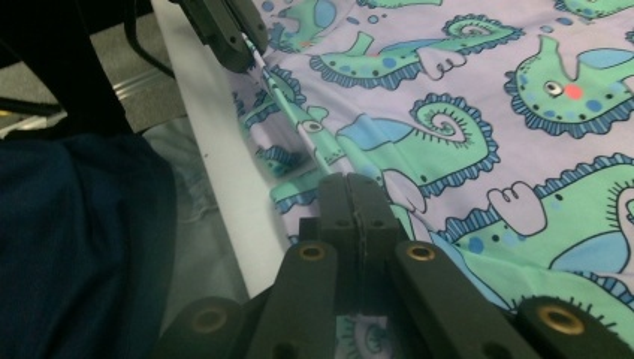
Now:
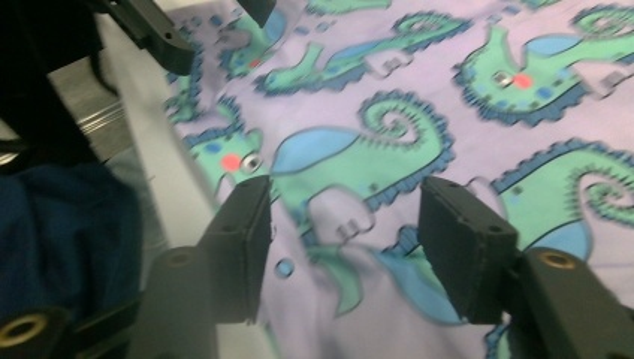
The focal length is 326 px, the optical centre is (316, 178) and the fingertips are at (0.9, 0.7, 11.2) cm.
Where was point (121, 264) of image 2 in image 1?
[158, 236]
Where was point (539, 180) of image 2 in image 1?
[580, 190]
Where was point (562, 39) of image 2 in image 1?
[616, 53]
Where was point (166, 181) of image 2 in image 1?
[218, 160]
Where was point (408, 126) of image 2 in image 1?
[457, 128]
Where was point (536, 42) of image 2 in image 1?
[588, 54]
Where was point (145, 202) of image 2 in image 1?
[180, 177]
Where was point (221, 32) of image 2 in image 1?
[273, 17]
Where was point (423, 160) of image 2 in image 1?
[470, 160]
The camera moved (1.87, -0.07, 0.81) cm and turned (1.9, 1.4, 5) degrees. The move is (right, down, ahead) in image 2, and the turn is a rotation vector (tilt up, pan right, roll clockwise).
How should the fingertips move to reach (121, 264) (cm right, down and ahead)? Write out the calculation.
In image 1: (158, 236)
Lens distortion: small
Without the rotation = (158, 236) rotated by (-1.9, -1.4, -5) degrees = (153, 262)
Parallax in x = 153 - 121 = 32 px
Pixels from centre = 153 - 316 = -163 px
Depth = (focal length · move right - pixels from centre · move ahead) / parallax = (326 · 1.87 - (-163) · 0.81) / 32 = (609.62 - (-132.03)) / 32 = 741.65 / 32 = 23.2 cm
Right of the camera = (x - centre x) · depth / focal length = (121 - 316) · 23.2 / 326 = -13.9 cm
Down from the camera = (y - centre y) · depth / focal length = (264 - 178) · 23.2 / 326 = 6.1 cm
From the fingertips = (right, down, depth) - fingertips = (-13.9, 6.1, 23.2) - (0.9, 0.7, 11.2) = (-14.8, 5.4, 12.0) cm
If I closed now, would that point be between the fingertips? no
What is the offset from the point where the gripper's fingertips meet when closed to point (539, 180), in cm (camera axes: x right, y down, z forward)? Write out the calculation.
In image 1: (580, 190)
Lens distortion: small
Without the rotation = (580, 190) rotated by (-1.9, -1.4, -5) degrees = (568, 178)
Parallax in x = 568 - 539 = 29 px
Pixels from centre = 568 - 316 = 252 px
Depth = (focal length · move right - pixels from centre · move ahead) / parallax = (326 · 1.87 - 252 · 0.81) / 29 = (609.62 - 204.12) / 29 = 405.5 / 29 = 14.0 cm
Right of the camera = (x - centre x) · depth / focal length = (539 - 316) · 14.0 / 326 = 9.6 cm
Down from the camera = (y - centre y) · depth / focal length = (180 - 178) · 14.0 / 326 = 0.1 cm
From the fingertips = (right, down, depth) - fingertips = (9.6, 0.1, 14.0) - (0.9, 0.7, 11.2) = (8.7, -0.6, 2.8) cm
If I closed now, would that point be between the fingertips? no
